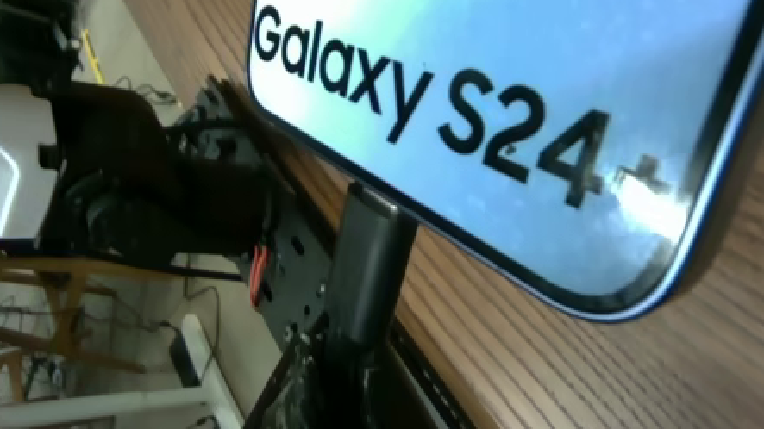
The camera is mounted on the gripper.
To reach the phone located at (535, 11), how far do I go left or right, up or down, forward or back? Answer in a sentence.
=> In gripper coordinates, the offset from the fingertips to the phone located at (535, 11) is 17 millimeters to the right, 62 millimeters up and 18 millimeters back.
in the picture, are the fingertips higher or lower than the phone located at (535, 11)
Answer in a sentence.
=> The fingertips are lower in the picture.
